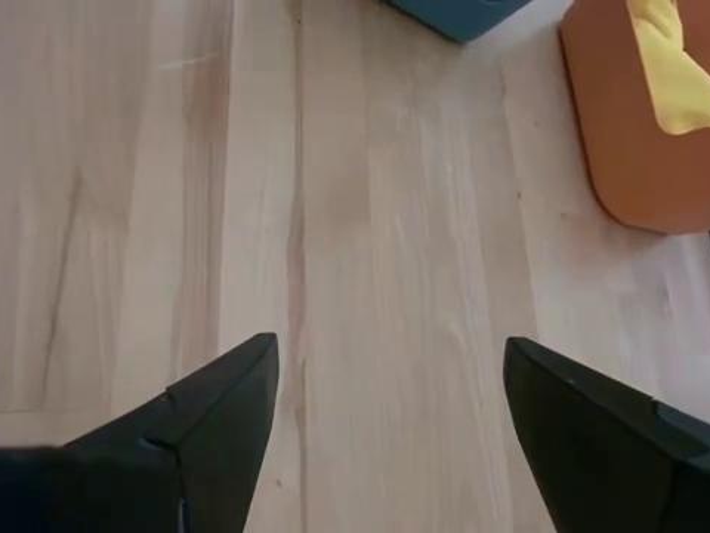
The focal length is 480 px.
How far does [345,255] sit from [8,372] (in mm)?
172

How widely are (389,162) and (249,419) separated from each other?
26.3 centimetres

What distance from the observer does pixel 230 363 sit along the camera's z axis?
0.09 meters

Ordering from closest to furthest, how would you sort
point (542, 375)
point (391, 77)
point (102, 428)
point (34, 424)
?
point (102, 428) < point (542, 375) < point (34, 424) < point (391, 77)

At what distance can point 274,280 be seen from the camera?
0.26 m

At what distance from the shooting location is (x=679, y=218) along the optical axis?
41.2 centimetres

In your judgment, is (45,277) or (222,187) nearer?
(45,277)

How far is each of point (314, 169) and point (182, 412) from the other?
24.0cm

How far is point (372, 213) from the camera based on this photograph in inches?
12.02

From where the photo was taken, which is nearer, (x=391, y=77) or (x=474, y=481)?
(x=474, y=481)

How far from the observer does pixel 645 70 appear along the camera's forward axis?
383mm

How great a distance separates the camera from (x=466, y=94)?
384mm

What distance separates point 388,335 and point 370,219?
0.07 m

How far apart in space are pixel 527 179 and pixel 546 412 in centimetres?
33.7

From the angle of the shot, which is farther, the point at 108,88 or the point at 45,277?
the point at 108,88

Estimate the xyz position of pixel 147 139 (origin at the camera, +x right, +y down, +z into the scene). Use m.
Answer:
(-0.107, -0.065, 0.246)

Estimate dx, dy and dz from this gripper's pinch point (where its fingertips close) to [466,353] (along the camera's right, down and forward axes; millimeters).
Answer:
(63, 37, 201)

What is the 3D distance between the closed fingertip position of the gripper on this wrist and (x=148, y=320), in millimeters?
155

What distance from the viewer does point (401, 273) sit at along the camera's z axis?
0.996 ft

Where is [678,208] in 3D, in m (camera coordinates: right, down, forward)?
(0.266, -0.048, 0.395)

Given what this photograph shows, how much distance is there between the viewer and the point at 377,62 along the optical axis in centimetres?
34.4

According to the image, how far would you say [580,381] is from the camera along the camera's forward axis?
82 mm

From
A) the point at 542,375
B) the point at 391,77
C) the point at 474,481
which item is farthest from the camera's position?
the point at 391,77

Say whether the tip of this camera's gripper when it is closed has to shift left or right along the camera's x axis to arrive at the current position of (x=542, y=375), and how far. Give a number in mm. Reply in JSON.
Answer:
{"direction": "right", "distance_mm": 25}

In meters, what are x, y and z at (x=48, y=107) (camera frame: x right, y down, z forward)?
(-0.147, -0.076, 0.227)

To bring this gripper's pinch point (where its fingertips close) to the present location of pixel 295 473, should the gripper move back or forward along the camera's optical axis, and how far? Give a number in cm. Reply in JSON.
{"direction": "forward", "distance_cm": 12.5}

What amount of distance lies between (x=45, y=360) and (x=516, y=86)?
0.40m
